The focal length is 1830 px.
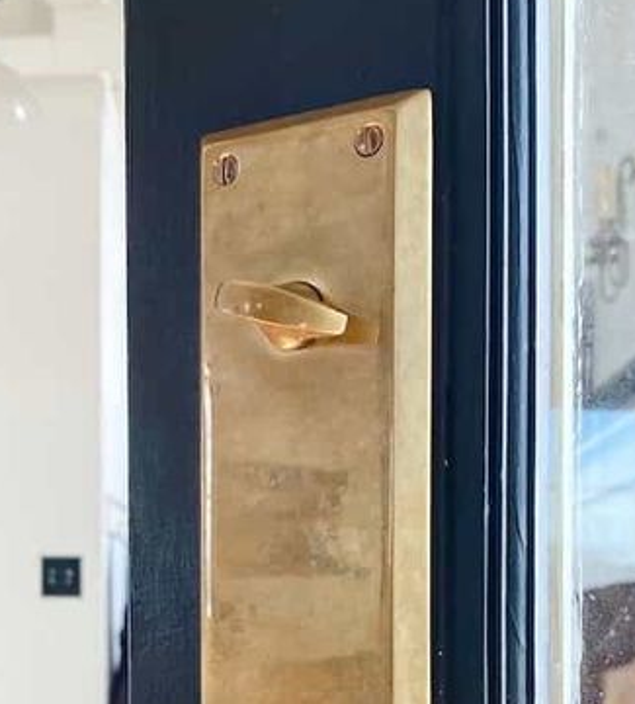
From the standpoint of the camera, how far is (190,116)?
0.64 m

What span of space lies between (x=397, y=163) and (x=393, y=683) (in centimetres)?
16

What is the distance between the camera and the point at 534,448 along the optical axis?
1.89ft

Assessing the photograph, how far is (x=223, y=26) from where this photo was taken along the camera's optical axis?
0.63 metres

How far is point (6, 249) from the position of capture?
5.04m

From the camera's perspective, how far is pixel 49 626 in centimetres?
494

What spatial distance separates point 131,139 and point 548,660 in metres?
0.24

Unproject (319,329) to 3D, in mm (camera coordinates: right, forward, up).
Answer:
(0, 564, 7)

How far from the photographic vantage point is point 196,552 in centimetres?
62

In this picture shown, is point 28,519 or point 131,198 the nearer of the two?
point 131,198

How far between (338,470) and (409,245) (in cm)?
7

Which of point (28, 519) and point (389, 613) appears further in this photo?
point (28, 519)

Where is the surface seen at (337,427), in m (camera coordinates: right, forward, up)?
(0.01, 0.58, -0.02)

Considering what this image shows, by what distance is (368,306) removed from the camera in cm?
58

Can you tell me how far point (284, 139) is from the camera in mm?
607

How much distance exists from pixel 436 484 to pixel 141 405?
12 centimetres

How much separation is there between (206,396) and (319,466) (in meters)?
0.05

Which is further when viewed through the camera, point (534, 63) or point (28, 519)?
point (28, 519)

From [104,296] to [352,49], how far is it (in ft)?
14.8

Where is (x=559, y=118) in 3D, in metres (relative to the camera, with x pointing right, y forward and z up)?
(0.08, 0.59, 0.07)

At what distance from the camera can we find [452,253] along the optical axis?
1.91 feet
